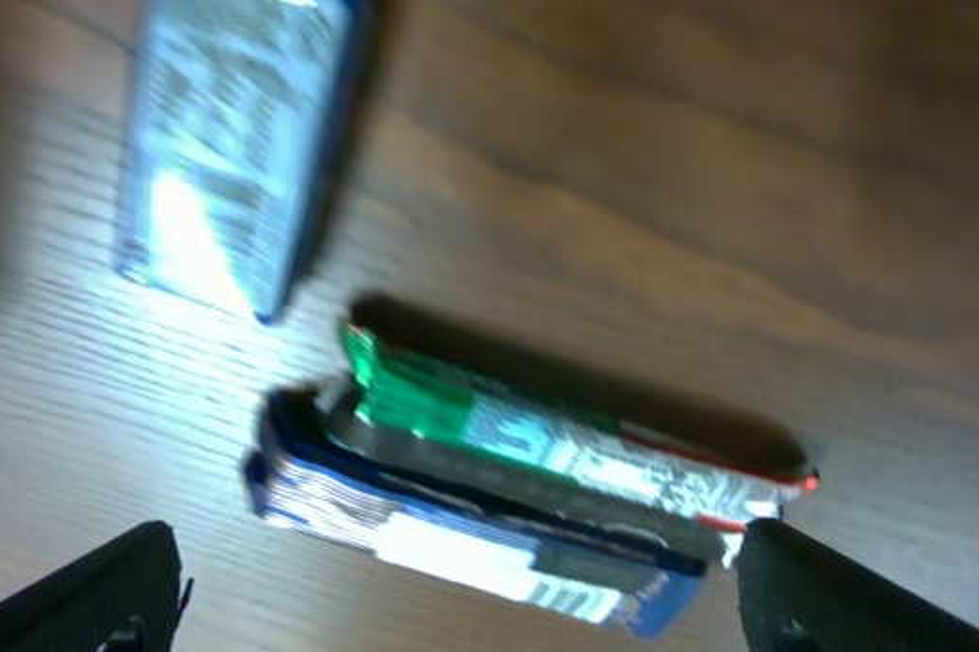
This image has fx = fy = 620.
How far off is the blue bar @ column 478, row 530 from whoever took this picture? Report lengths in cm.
about 16.9 cm
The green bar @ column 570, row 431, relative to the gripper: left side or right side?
right
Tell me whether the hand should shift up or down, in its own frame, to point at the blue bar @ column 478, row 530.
down
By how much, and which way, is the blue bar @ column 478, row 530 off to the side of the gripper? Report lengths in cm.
0.8 cm right
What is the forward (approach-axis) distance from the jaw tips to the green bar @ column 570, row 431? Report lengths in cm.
about 5.9 cm
